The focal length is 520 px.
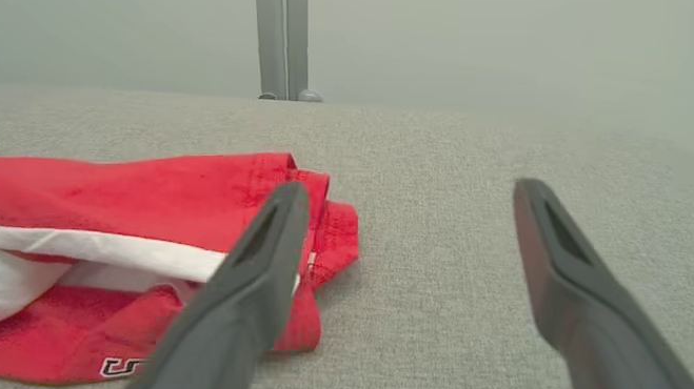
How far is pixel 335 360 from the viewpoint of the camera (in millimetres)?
242

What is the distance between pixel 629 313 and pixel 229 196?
216mm

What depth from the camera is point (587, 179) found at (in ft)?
1.273

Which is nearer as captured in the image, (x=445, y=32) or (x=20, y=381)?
(x=20, y=381)

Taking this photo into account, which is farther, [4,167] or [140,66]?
[140,66]

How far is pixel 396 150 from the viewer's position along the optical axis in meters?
0.402

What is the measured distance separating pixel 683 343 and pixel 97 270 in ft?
0.968

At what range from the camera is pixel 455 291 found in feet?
0.916

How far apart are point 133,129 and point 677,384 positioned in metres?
0.406

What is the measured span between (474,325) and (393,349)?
45 mm

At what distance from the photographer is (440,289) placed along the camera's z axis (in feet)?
0.918

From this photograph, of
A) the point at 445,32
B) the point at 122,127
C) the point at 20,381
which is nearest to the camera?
the point at 20,381

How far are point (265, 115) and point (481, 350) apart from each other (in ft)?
0.900

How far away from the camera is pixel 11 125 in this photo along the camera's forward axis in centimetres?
40.5

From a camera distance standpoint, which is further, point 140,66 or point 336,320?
point 140,66

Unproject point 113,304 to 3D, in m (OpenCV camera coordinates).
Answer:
(-0.106, 0.050, 0.249)

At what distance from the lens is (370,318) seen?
0.860 feet

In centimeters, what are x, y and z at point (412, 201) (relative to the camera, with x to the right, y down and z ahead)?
(4.4, 0.4, 34.4)

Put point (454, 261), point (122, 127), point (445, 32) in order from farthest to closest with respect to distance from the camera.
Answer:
point (445, 32) > point (122, 127) > point (454, 261)

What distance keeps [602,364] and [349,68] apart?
2.200 feet

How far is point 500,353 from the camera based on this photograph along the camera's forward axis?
24.8 cm

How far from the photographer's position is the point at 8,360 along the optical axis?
231 millimetres

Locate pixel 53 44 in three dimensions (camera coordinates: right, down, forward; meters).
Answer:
(-0.409, -0.210, 0.735)
